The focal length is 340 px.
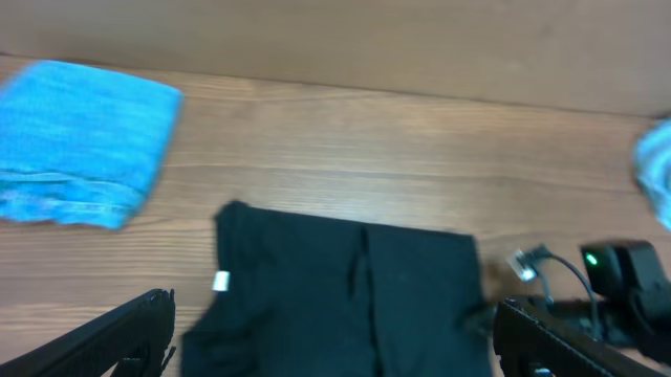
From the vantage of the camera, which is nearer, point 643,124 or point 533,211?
point 533,211

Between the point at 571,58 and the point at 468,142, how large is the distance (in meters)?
0.210

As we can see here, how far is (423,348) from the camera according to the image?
1.558ft

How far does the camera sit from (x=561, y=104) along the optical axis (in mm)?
684

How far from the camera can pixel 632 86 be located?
0.633 meters

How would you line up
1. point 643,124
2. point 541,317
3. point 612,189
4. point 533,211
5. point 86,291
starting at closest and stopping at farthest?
1. point 541,317
2. point 86,291
3. point 533,211
4. point 612,189
5. point 643,124

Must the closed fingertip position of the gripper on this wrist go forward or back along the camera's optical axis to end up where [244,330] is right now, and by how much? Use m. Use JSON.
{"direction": "forward", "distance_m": 0.357}

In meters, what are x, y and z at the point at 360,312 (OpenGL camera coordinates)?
(0.033, -0.177, -0.489)

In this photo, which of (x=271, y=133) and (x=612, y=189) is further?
(x=612, y=189)

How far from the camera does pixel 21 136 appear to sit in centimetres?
44.5

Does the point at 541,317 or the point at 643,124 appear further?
the point at 643,124

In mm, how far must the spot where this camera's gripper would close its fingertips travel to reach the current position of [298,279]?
411

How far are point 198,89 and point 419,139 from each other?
0.393m

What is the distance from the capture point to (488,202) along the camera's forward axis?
23.54 inches

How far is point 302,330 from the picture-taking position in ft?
1.525

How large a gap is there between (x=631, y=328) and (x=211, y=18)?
0.644 meters

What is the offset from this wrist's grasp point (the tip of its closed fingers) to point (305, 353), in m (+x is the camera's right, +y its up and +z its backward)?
(-0.041, -0.186, -0.359)

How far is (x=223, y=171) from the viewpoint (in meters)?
0.536

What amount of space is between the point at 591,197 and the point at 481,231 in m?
0.252

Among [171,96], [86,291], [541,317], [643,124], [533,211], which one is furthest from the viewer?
[643,124]

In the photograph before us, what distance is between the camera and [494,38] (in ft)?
1.693

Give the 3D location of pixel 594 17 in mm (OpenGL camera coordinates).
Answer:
(369, 246, -482)

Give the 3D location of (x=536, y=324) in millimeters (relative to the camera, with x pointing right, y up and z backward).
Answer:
(45, -31, -77)

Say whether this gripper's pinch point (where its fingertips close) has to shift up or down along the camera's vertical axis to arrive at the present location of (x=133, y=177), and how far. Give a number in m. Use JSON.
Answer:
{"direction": "up", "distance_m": 0.050}

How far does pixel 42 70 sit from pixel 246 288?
423 mm

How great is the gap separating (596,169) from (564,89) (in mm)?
170

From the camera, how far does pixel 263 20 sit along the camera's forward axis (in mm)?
478
